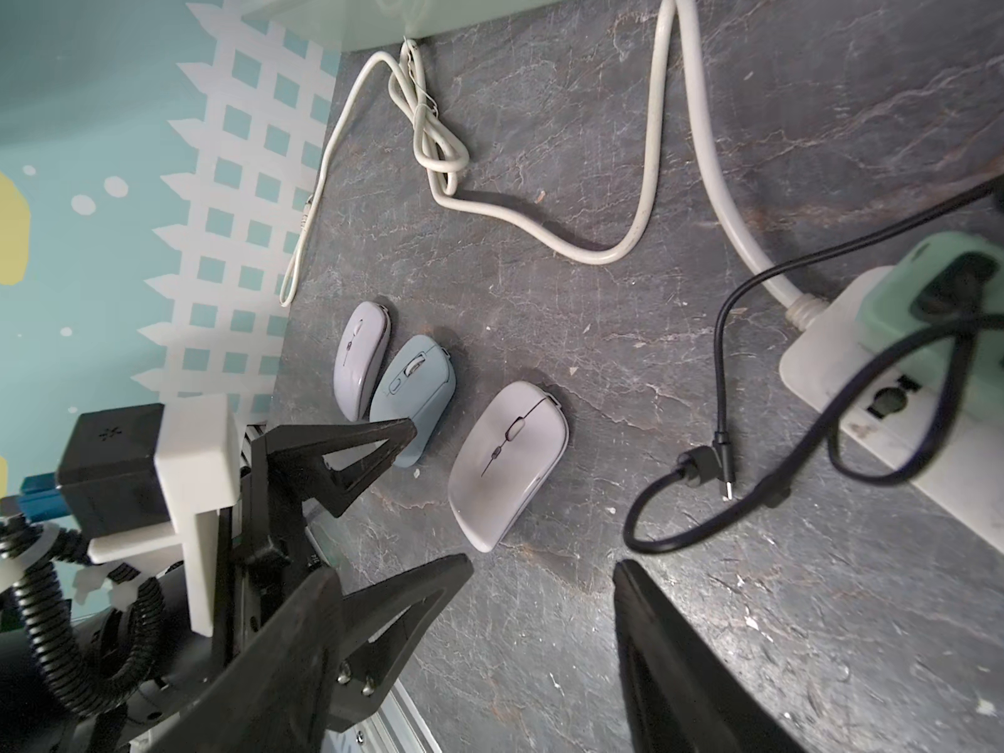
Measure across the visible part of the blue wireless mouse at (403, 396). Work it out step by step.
Physical size ≈ 5.7 cm
Edges: (378, 383), (440, 416)
Size in pixels = sqrt((440 - 378)^2 + (416 - 383)^2) = 70 px
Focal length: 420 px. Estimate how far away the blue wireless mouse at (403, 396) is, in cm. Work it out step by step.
Depth = focal length * physical size / size in pixels = 420 * 5.7 / 70 = 34.2 cm
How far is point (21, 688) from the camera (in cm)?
14.3
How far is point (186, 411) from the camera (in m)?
0.151
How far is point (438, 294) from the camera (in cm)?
35.4
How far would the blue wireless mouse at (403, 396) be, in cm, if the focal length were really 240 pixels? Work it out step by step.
Depth = focal length * physical size / size in pixels = 240 * 5.7 / 70 = 19.5 cm
